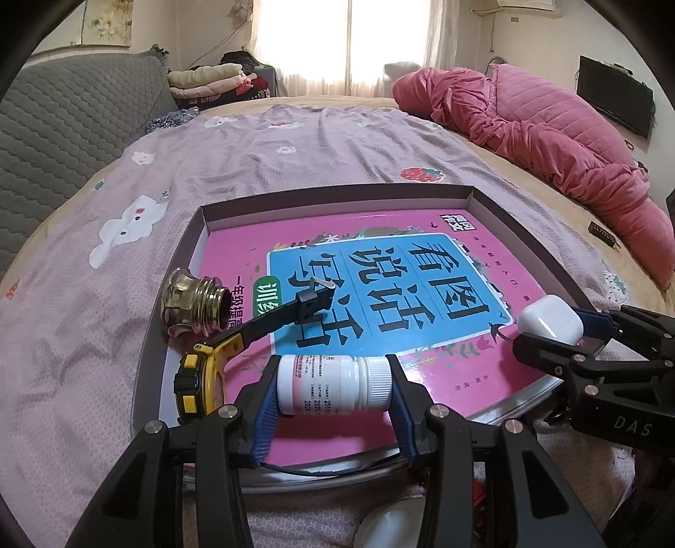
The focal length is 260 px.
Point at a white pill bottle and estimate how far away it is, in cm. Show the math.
Position in the image: (333, 390)
Edge pixels: (334, 355), (334, 415)
Size in the image = 415 − 355 = 60 px
True size ≈ 2.4 cm
Depth = focal length × true size ÷ size in the image = 260 × 2.4 ÷ 60 = 10.4 cm
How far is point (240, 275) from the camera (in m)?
0.186
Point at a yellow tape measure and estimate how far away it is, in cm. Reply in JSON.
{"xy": [196, 386], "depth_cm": 8.5}
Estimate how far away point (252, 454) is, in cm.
6.2
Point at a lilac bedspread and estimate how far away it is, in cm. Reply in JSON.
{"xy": [295, 152], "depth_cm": 38.3}
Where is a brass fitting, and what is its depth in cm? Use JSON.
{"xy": [192, 304], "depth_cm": 12.3}
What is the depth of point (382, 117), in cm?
59.2
